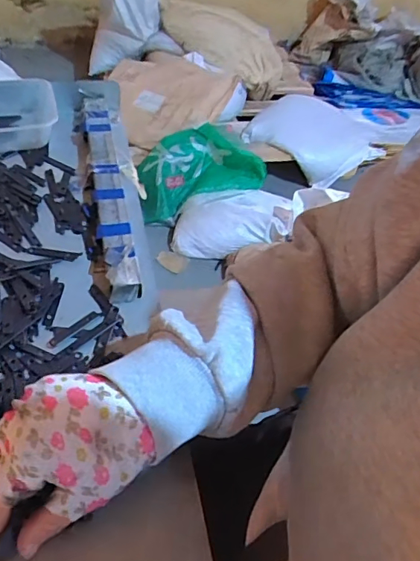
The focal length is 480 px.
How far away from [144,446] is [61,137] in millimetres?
443

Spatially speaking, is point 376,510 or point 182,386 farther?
point 182,386

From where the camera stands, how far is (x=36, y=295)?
0.41 meters

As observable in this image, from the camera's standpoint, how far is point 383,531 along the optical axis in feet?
0.78

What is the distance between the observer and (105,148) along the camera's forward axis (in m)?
0.57

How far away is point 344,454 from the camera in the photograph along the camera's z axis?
27.3cm

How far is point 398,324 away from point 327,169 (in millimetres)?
1873

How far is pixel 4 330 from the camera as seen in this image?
0.38 metres

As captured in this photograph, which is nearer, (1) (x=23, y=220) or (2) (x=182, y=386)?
(2) (x=182, y=386)

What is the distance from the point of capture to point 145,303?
43.2 cm

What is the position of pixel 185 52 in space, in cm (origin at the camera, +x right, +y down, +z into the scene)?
(-11.4, -97.3, 216.5)

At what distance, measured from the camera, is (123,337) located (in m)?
0.40

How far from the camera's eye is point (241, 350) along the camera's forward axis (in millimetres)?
310

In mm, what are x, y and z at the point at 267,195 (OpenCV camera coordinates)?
(207, -309, 1853)

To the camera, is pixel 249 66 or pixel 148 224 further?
pixel 249 66

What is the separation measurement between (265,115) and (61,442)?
2.04 meters

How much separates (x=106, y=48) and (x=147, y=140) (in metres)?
0.66

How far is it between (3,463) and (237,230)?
4.535 feet

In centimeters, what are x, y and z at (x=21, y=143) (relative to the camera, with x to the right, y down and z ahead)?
(-22.7, -16.3, 57.6)

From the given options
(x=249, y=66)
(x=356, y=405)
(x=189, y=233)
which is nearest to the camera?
(x=356, y=405)

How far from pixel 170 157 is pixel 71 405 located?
1599mm

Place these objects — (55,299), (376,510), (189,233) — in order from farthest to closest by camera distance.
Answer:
1. (189,233)
2. (55,299)
3. (376,510)

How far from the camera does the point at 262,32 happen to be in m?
2.26
